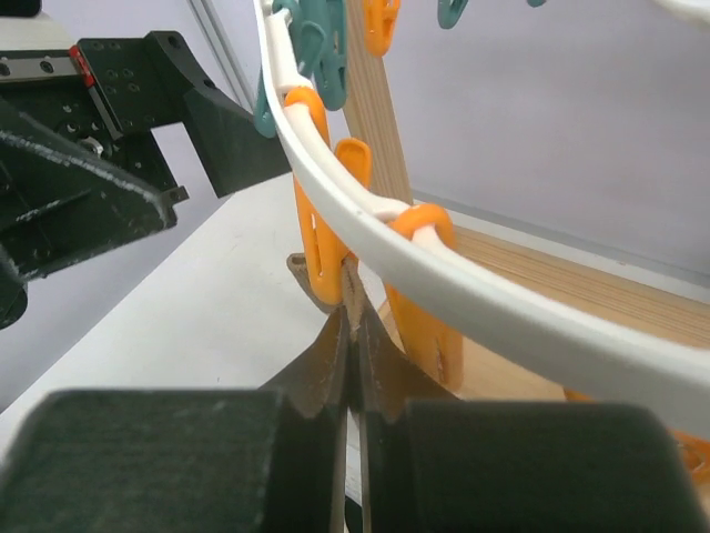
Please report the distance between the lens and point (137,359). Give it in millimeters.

693 mm.

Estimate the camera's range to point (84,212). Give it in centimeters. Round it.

16 cm.

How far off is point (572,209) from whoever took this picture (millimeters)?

610 mm.

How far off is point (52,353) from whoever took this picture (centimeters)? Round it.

79 cm.

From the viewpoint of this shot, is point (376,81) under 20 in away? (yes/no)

Yes.

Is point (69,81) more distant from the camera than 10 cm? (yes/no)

Yes.

